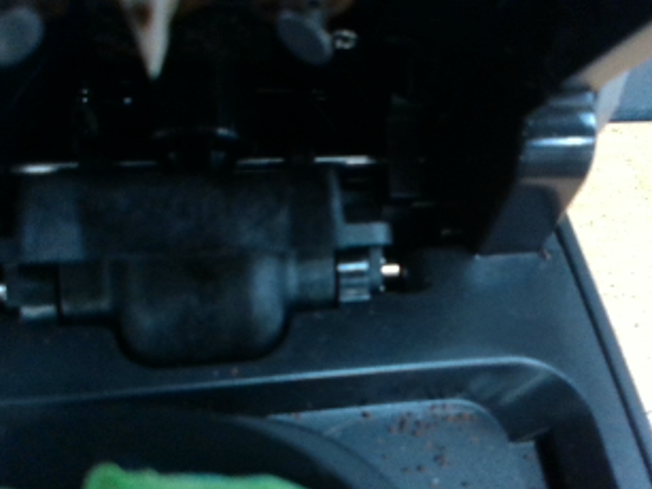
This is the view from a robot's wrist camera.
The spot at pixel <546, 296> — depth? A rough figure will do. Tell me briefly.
Close to 10 centimetres.
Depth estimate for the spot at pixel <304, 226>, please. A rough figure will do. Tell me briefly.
Depth: 7 centimetres.
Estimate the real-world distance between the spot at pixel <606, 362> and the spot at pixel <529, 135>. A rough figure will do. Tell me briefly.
It's about 3 centimetres.
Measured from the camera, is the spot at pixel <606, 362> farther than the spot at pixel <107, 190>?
Yes
